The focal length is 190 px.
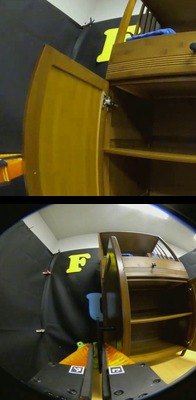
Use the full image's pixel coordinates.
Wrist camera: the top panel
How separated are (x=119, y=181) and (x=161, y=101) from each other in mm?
453

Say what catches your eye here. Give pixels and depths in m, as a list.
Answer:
- blue cloth (150, 34): 0.576 m

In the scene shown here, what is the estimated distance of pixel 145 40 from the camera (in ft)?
1.750

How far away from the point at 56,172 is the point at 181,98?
62.2 centimetres

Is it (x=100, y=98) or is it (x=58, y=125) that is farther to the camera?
(x=100, y=98)

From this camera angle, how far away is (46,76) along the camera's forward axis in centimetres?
39.1

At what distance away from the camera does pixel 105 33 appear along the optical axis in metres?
1.308

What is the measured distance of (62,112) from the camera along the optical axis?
42.4 cm

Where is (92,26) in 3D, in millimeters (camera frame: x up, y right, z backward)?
(686, -111, -1457)

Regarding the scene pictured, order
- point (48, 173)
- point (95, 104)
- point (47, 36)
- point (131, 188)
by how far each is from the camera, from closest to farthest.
1. point (48, 173)
2. point (95, 104)
3. point (131, 188)
4. point (47, 36)

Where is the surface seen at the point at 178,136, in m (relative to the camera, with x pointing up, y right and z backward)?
(-0.189, 0.345, -0.702)

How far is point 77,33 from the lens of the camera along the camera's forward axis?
1.452m

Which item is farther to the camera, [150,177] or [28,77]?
[28,77]

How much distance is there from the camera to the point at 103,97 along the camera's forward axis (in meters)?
0.548

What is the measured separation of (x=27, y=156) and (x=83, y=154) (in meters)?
0.176

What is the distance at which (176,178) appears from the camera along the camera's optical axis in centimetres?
66.5

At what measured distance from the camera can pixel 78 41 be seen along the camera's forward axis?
4.738 feet

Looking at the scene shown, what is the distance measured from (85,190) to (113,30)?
3.881 feet
